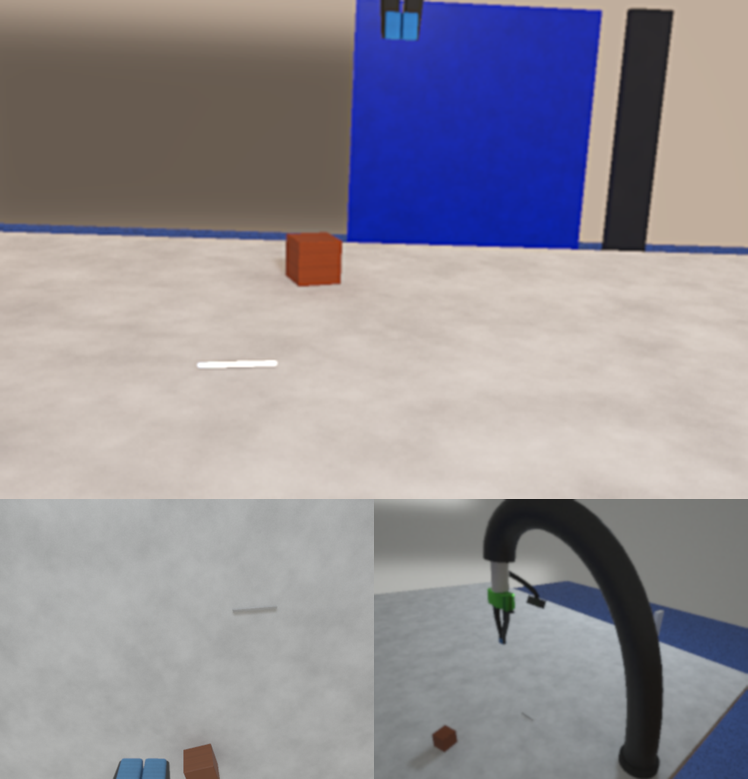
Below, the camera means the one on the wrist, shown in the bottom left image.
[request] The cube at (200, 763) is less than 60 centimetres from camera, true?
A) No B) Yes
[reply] B
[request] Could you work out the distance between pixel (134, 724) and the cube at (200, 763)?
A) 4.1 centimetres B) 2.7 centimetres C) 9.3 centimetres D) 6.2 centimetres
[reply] C
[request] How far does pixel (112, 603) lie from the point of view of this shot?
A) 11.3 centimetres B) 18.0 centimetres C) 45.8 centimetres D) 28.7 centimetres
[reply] D
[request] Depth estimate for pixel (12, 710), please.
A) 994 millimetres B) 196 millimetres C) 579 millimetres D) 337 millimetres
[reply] D
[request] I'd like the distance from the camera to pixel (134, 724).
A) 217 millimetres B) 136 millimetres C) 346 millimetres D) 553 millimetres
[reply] C
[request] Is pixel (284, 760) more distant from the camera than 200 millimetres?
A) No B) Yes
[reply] B
